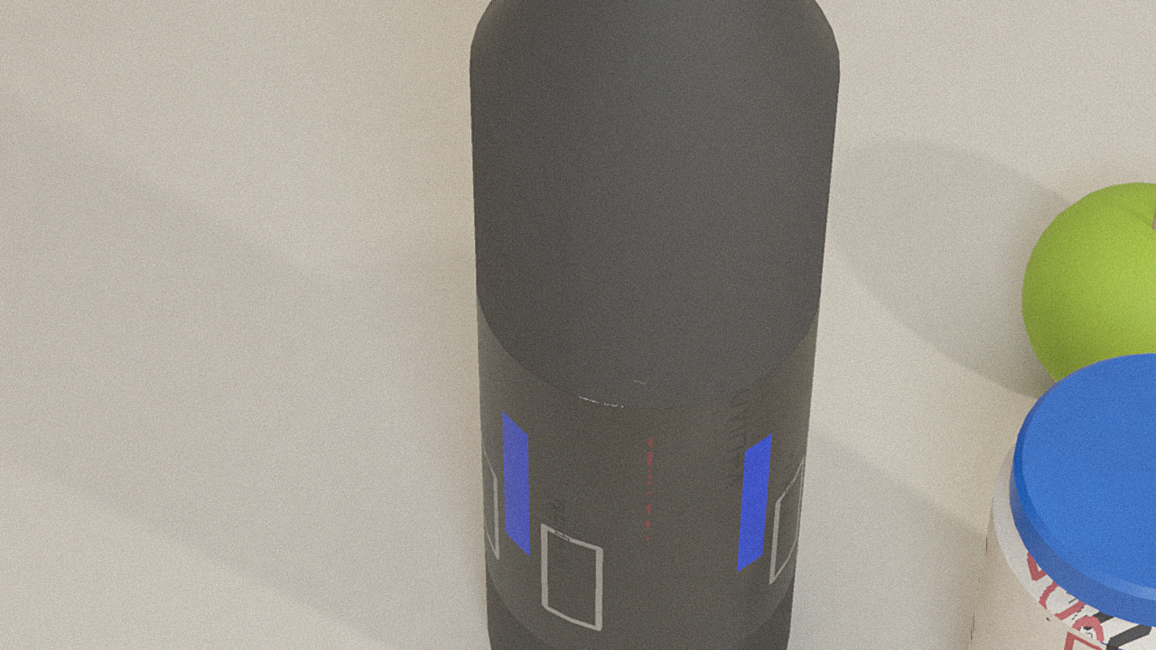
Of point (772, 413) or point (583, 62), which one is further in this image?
point (772, 413)

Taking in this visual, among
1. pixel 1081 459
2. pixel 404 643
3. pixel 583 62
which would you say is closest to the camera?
pixel 583 62

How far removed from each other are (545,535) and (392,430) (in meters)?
0.147

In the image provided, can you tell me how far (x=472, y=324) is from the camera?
1.041 metres

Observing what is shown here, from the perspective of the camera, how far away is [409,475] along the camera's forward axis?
39.51 inches

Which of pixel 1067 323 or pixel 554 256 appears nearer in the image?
pixel 554 256

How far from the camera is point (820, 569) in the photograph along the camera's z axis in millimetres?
982

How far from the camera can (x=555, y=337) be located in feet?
2.664

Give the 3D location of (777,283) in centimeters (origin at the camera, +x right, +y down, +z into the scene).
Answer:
(4.8, -1.0, 80.4)

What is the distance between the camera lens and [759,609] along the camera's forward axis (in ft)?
2.996

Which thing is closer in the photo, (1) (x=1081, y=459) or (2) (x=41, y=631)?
(1) (x=1081, y=459)

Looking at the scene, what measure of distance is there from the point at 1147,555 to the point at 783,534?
11.8cm

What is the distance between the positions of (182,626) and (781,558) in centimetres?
18.2

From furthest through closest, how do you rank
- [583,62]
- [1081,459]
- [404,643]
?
[404,643] → [1081,459] → [583,62]

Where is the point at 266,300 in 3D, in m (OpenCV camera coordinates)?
(-0.098, -0.008, 1.047)

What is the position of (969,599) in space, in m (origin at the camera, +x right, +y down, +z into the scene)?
(0.114, 0.080, 0.975)

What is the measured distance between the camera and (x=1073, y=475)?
2.730ft

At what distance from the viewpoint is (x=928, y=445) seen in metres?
1.011

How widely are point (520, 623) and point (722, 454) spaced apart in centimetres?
10.6

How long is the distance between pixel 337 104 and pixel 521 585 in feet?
0.822

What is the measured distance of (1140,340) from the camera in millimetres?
972

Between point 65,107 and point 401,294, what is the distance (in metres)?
0.139

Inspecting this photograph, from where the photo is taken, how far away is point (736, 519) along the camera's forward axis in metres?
0.869
